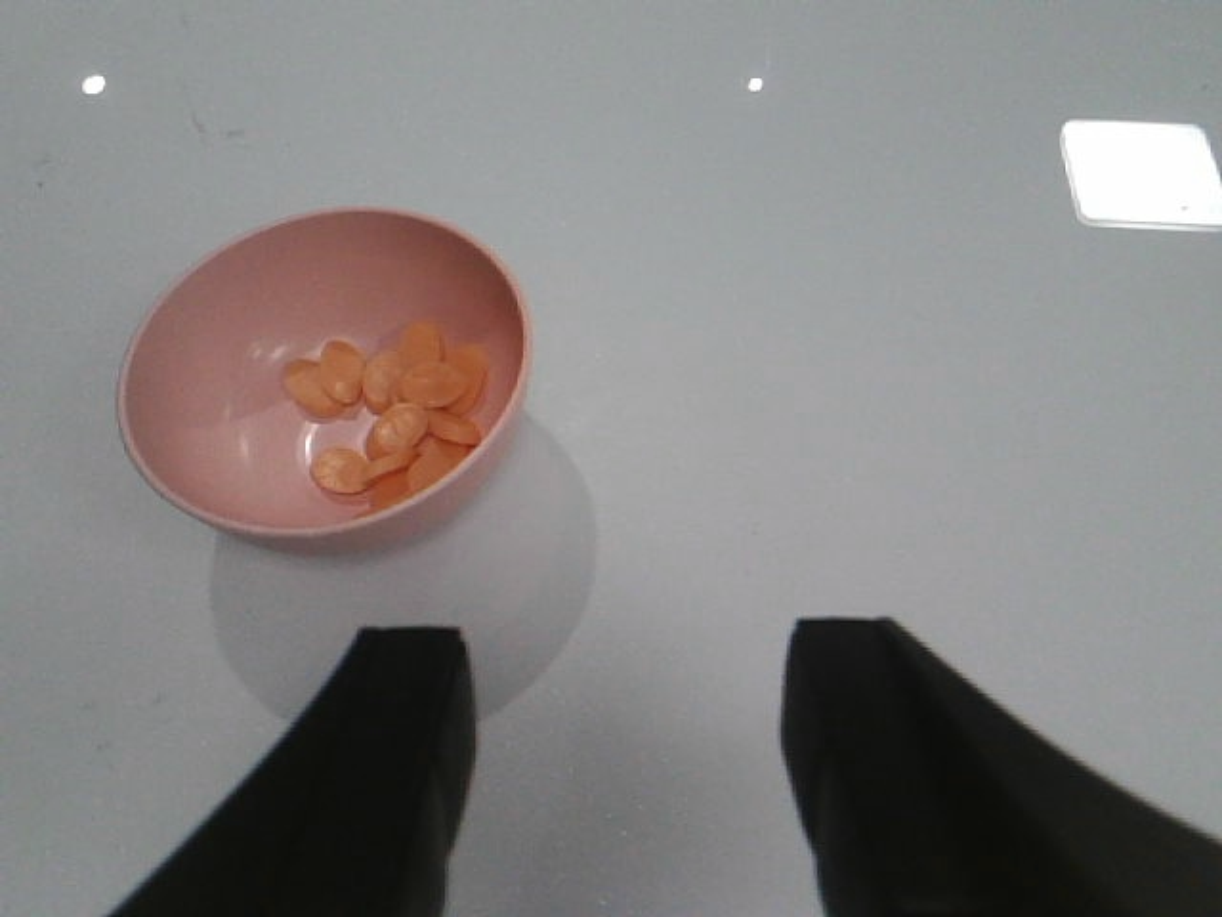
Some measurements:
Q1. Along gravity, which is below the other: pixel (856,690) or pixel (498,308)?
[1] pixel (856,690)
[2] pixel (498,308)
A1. 2

